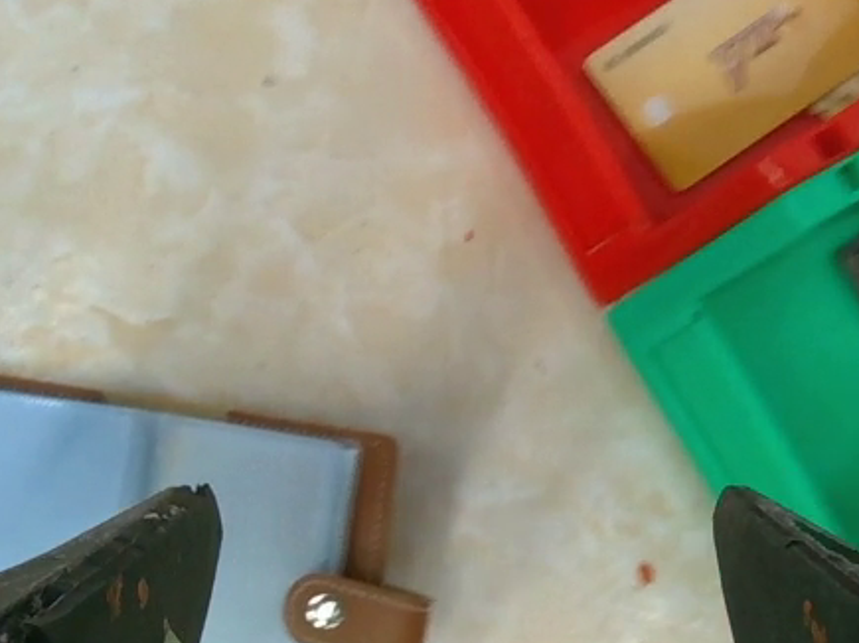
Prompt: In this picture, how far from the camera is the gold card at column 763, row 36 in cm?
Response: 27.6 centimeters

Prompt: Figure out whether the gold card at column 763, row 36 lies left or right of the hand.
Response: Right

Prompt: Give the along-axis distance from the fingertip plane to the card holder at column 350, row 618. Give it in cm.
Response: 2.1 centimeters

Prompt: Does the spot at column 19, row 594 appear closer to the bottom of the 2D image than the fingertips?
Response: Yes

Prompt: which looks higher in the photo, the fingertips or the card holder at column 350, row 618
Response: The fingertips

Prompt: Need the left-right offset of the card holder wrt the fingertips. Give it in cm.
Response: Left by 3.2 centimeters

